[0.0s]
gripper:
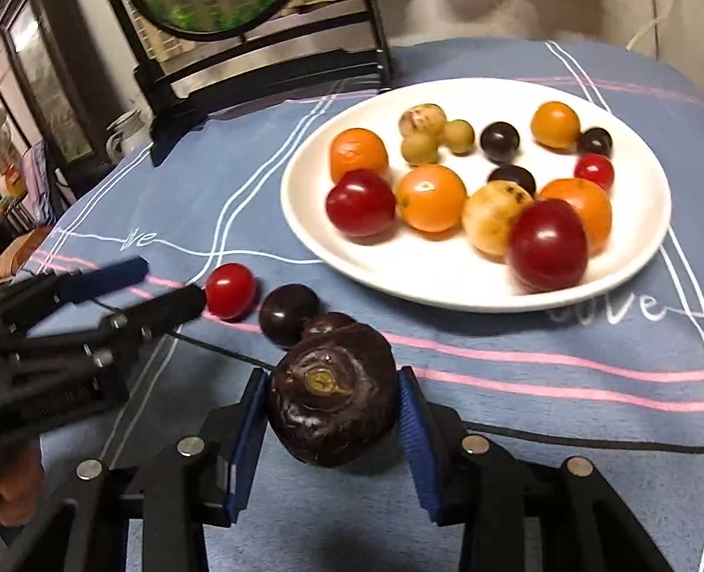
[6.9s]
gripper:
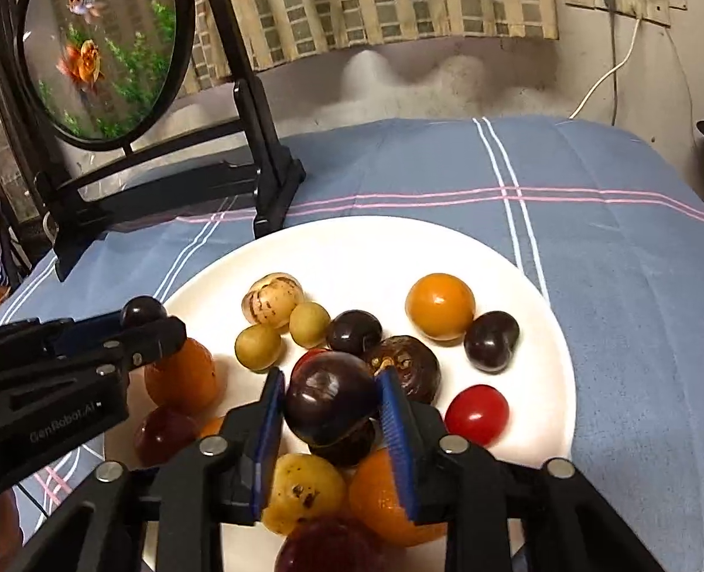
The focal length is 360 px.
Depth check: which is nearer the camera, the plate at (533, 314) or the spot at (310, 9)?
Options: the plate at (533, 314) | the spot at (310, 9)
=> the plate at (533, 314)
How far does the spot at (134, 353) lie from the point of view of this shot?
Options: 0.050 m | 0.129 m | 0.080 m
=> 0.129 m
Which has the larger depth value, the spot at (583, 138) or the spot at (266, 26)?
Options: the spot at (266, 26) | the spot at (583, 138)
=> the spot at (266, 26)
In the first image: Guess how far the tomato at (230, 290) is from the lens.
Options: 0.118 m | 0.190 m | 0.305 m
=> 0.190 m
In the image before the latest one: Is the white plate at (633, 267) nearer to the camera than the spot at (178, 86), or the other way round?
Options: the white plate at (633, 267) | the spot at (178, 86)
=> the white plate at (633, 267)
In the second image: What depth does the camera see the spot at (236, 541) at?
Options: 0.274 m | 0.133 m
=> 0.133 m
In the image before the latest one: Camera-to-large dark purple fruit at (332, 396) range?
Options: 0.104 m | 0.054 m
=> 0.104 m
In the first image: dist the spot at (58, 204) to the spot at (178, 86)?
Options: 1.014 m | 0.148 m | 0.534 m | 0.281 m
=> 1.014 m
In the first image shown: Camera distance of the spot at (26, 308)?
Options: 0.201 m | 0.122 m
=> 0.122 m
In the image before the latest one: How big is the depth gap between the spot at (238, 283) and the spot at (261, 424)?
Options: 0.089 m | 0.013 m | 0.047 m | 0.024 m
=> 0.089 m
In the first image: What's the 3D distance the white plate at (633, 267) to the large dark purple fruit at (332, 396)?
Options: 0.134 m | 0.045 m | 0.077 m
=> 0.134 m
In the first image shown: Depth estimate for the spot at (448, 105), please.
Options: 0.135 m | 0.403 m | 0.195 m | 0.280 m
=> 0.280 m
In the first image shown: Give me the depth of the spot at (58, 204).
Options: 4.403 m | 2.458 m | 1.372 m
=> 1.372 m
